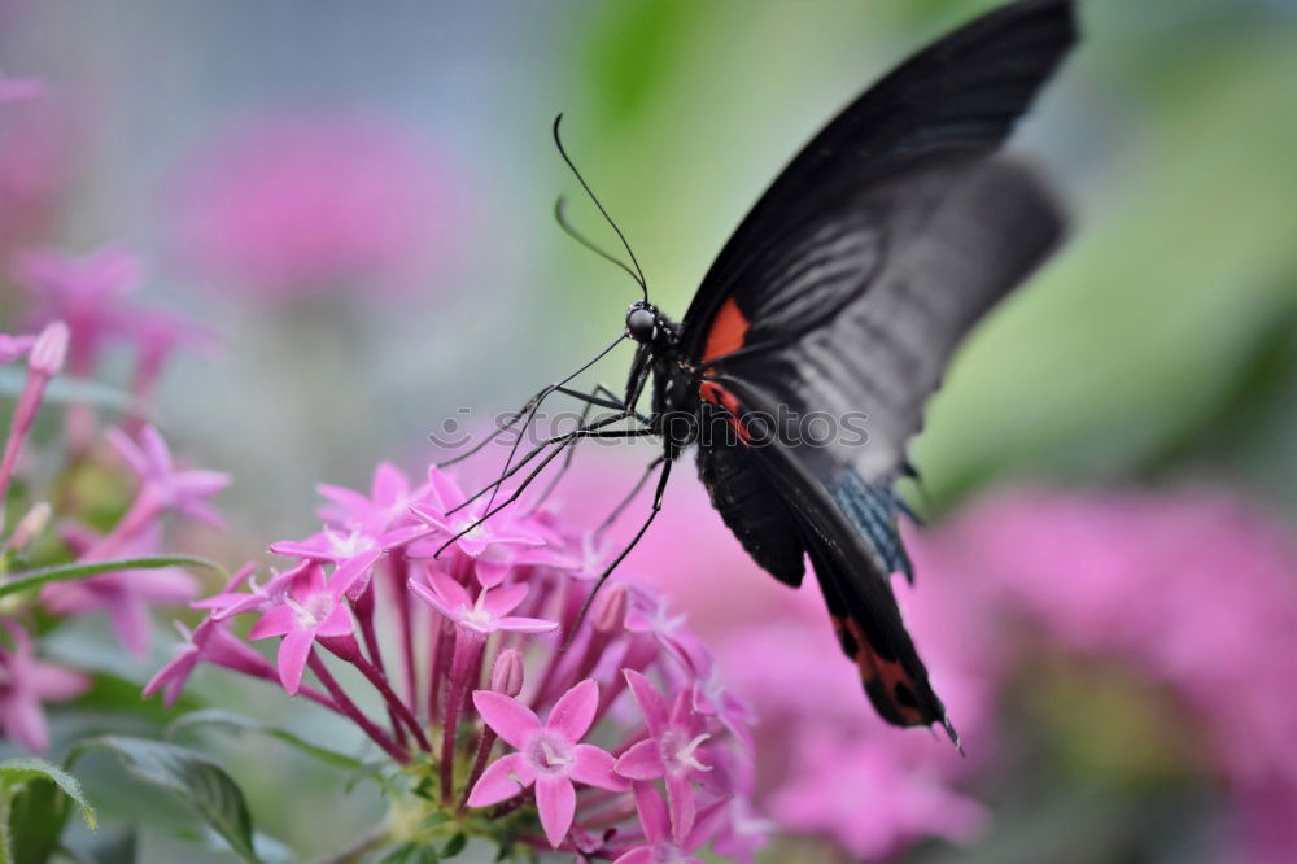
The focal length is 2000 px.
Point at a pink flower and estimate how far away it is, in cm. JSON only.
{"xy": [315, 206], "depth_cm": 41.5}
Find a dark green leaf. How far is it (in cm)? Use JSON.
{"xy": [262, 729], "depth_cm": 20.6}
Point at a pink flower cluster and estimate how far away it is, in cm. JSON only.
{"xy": [499, 672], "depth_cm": 19.5}
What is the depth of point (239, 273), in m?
0.410
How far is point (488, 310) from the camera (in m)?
0.522
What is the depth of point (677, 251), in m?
0.454
